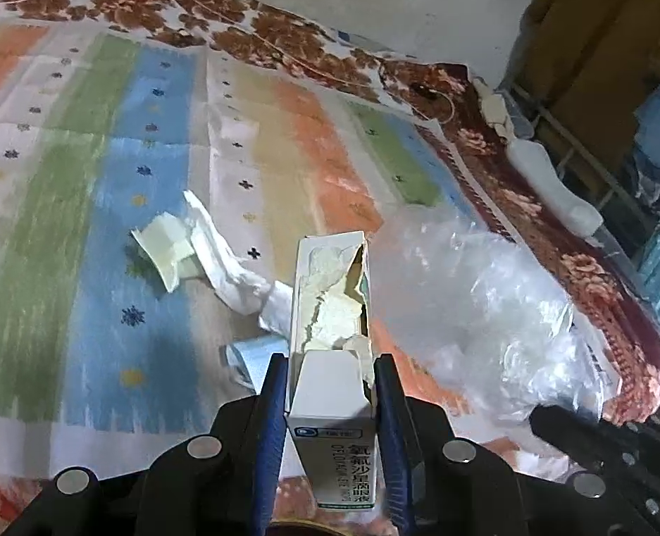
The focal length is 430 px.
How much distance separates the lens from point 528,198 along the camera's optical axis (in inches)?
42.92

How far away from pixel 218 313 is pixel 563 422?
34.0 centimetres

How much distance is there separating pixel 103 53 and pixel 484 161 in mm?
1005

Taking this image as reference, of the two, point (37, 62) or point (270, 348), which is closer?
point (270, 348)

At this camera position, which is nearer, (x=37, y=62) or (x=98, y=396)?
(x=98, y=396)

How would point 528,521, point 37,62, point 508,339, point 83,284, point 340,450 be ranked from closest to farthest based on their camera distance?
point 528,521
point 340,450
point 508,339
point 83,284
point 37,62

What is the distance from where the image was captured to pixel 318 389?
0.111m

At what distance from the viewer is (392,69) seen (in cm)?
118.4

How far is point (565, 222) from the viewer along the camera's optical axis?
1034 millimetres

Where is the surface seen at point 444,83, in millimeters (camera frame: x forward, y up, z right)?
(1285, 600, 371)

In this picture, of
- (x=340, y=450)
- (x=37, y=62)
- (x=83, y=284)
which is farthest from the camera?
(x=37, y=62)

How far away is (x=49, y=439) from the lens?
26.1 cm

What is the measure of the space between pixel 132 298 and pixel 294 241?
0.764 feet

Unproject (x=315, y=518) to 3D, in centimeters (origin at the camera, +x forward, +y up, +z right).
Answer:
(36.3, -23.9, -1.4)

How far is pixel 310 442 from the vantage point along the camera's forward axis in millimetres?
119

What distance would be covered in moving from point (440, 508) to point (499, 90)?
166.8 cm

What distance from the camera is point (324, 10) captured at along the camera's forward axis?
3.778 feet

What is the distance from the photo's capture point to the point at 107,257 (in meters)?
0.403

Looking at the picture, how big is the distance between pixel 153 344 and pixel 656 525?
38.1 cm

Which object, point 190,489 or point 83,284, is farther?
point 83,284

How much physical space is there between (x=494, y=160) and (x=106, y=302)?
1124mm

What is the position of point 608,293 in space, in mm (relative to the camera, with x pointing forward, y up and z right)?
(838, -59, 634)

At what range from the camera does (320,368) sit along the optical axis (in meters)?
0.115
